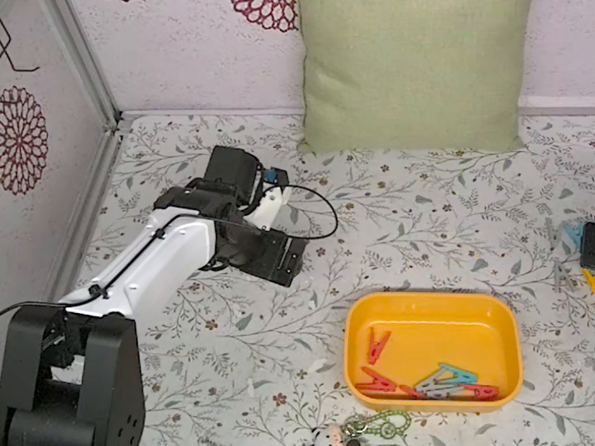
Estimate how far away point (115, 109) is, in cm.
125.8
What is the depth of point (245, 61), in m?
1.199
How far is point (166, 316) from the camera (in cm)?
96.4
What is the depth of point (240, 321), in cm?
96.0
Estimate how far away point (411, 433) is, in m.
0.852
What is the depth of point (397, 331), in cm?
93.9
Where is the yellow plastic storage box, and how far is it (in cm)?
(480, 333), 93.5 cm
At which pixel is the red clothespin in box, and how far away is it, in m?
(376, 347), 0.919 m
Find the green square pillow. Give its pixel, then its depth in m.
(383, 71), 1.034 m
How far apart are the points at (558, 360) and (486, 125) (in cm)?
41.1
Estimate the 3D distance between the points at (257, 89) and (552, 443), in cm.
82.7
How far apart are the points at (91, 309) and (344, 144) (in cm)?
69.2
